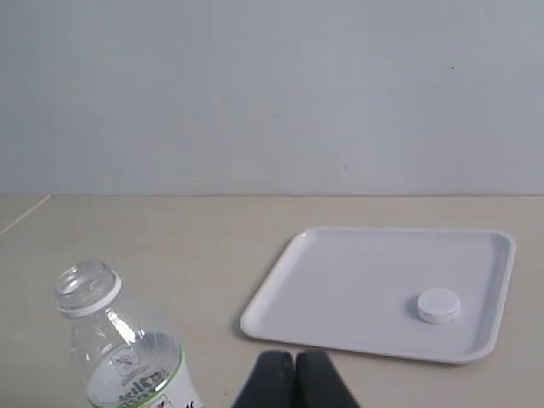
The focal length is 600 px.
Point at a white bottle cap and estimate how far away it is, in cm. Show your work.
Pixel: (437, 304)
Endpoints: (418, 306), (460, 306)
Span in the image = 460 - 418 = 42 px
Real span ≈ 3.9 cm
Distance from the camera = focal length * real span / span in the image = 600 * 3.9 / 42 = 55.7 cm
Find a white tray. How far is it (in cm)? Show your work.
Pixel: (343, 288)
Endpoints: (269, 273), (504, 301)
Span in the image = sqrt((504 - 269)^2 + (301 - 273)^2) = 237 px
Real span ≈ 25.7 cm
Distance from the camera = focal length * real span / span in the image = 600 * 25.7 / 237 = 65.1 cm
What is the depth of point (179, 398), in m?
0.413
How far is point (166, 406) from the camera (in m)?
0.407
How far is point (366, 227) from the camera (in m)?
0.733
